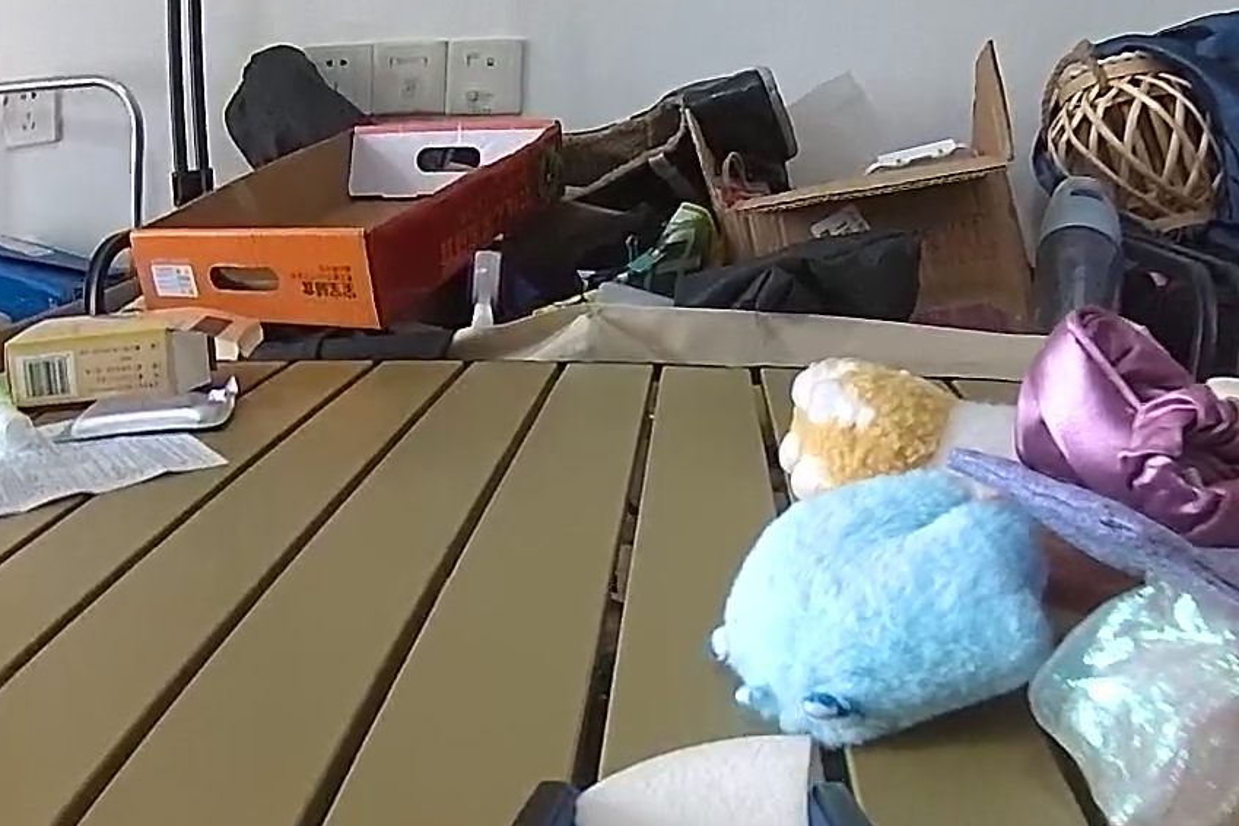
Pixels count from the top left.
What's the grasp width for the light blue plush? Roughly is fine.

88 mm

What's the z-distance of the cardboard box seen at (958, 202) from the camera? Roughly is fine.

811 mm

